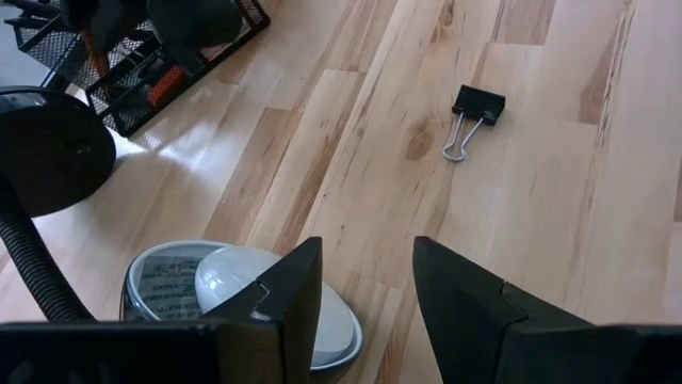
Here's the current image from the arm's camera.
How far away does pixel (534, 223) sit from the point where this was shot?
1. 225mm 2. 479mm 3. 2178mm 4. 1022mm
1
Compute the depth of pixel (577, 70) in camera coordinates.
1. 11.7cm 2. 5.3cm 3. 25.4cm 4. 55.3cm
3
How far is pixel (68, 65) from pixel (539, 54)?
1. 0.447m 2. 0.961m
1
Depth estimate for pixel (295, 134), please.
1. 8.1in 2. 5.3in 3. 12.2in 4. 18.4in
3
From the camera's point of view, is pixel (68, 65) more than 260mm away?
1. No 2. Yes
2
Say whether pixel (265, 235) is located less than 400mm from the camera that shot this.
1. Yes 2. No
1
